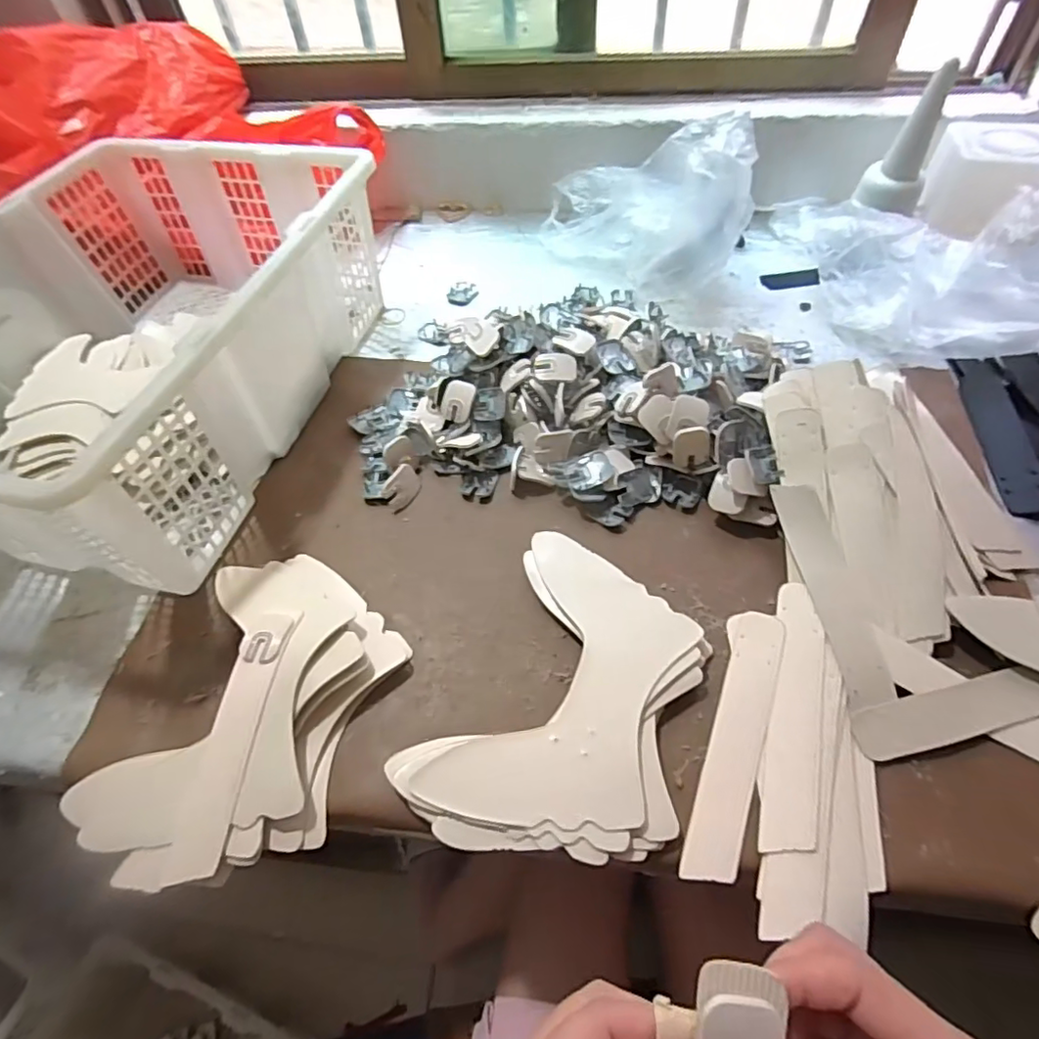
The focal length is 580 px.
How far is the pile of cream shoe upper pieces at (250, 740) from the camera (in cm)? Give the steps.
Edge pixels: (334, 572), (117, 888)
True span ≈ 27.2 cm
Span in pixels = √((334 − 117)² + (888 − 572)²) = 383 px
Depth = focal length × true span ÷ span in pixels = 580 × 27.2 ÷ 383 = 41.2 cm
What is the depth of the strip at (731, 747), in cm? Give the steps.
Edge pixels: (760, 613), (705, 881)
True span ≈ 18.6 cm
Span in pixels = √((760 − 705)² + (881 − 613)²) = 274 px
Depth = focal length × true span ÷ span in pixels = 580 × 18.6 ÷ 274 = 39.4 cm
